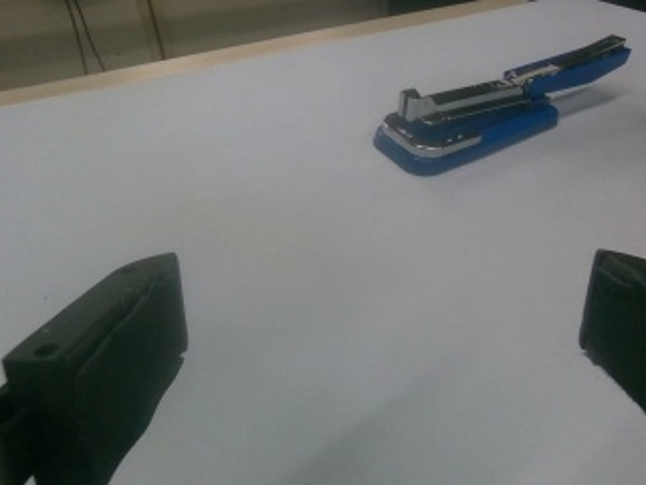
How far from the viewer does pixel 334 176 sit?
267 millimetres

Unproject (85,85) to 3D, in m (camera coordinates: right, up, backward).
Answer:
(-0.224, 0.148, -0.422)

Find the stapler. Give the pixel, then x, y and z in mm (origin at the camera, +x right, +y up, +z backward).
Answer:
(501,106), at (119, 90, -285)

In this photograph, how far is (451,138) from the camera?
268 mm

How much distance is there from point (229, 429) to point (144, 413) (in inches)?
3.38

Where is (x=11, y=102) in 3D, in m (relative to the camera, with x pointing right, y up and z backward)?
(-0.275, 0.124, -0.395)

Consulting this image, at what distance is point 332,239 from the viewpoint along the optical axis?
22.6cm

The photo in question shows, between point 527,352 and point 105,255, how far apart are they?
0.200 meters

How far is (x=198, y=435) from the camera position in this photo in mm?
153

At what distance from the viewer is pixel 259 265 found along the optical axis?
21.3cm

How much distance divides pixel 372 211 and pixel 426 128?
6.9 cm

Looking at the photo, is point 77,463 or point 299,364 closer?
point 77,463

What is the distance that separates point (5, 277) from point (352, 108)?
24.3 centimetres

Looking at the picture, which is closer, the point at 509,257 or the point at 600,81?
the point at 509,257

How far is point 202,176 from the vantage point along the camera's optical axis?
0.271 meters

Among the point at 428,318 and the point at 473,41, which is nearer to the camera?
the point at 428,318

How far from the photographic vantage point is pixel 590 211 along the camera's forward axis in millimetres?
238

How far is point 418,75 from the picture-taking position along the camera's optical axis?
37.8 centimetres
